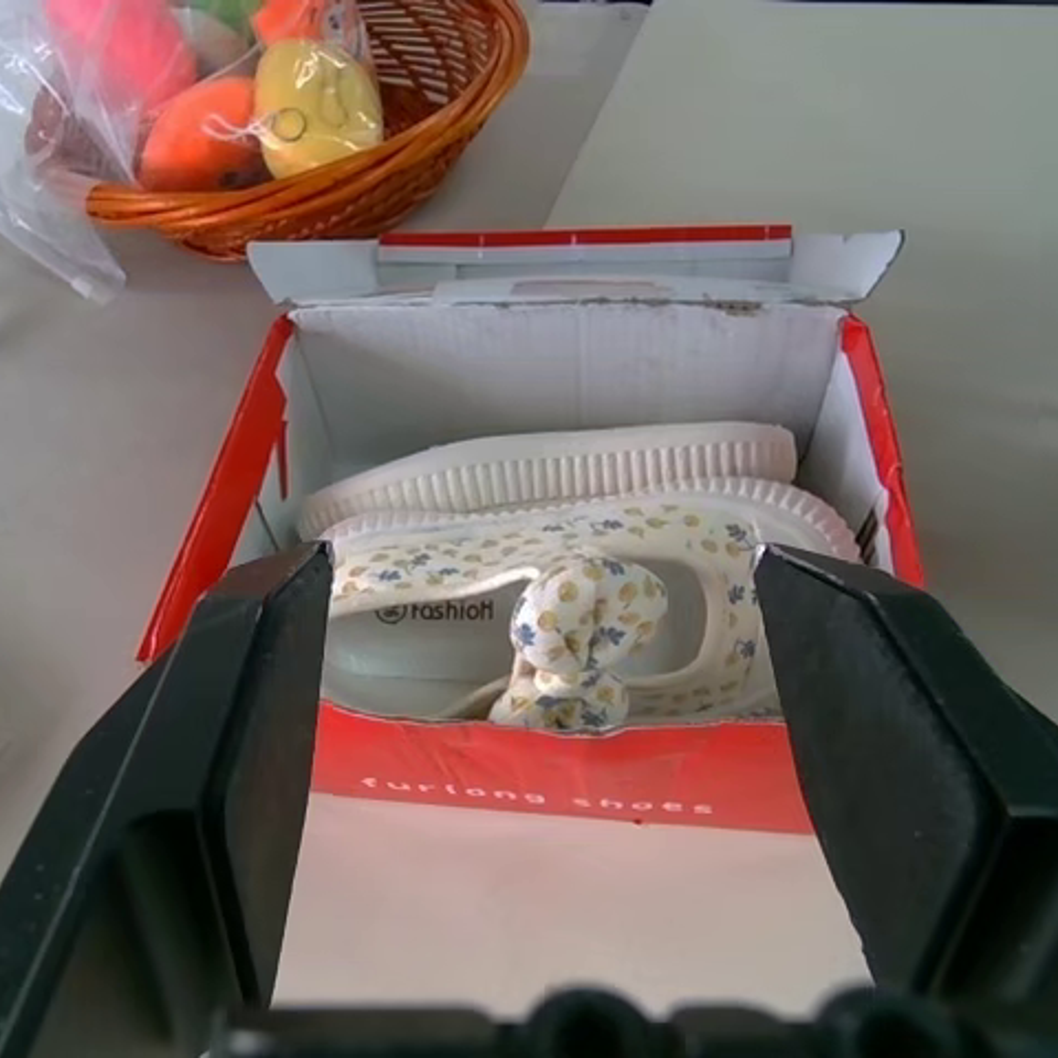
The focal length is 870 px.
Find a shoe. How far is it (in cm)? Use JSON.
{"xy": [589, 463], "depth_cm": 26.0}
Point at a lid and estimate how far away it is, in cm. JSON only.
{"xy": [754, 263], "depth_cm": 28.3}
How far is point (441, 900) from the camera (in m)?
0.251
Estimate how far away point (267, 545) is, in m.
0.267
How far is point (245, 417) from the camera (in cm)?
26.9
